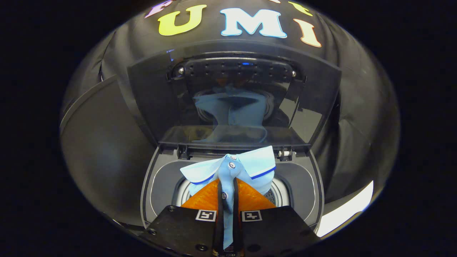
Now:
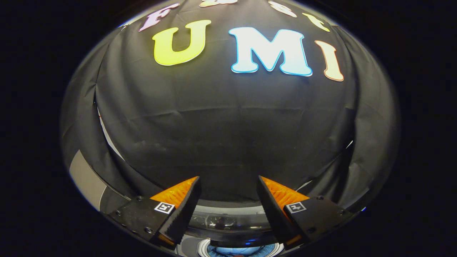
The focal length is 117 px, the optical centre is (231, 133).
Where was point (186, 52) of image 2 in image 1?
[186, 25]
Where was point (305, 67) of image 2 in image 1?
[280, 32]
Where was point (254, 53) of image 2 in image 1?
[238, 23]
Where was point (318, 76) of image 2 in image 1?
[294, 40]
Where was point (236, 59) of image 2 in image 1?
[225, 27]
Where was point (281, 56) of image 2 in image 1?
[260, 25]
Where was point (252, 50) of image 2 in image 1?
[237, 21]
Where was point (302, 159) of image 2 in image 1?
hidden
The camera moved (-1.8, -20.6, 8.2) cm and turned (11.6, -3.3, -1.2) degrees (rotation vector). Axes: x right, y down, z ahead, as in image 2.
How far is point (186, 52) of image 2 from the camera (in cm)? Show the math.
Same point in image 1: (186, 25)
Lens distortion: too large to triangulate
Depth by eye ≈ 37.4 cm
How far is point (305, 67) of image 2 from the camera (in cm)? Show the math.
Same point in image 1: (280, 32)
Lens distortion: too large to triangulate
Depth by eye ≈ 33.7 cm
